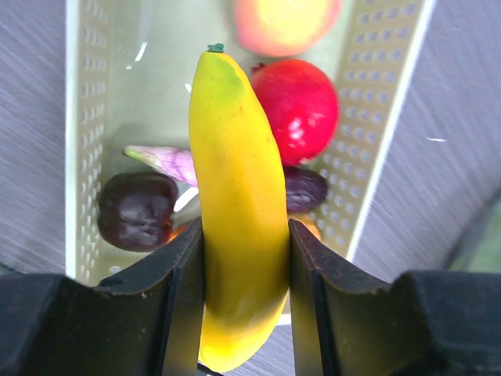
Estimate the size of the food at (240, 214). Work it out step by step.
Physical size ≈ 12.1 cm
Edge pixels: (234, 60), (247, 359)
Apparent size = √((247 − 234)² + (359 − 60)²) = 299 px
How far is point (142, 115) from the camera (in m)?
0.246
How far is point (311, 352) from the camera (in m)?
0.082
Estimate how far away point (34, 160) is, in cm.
23.7
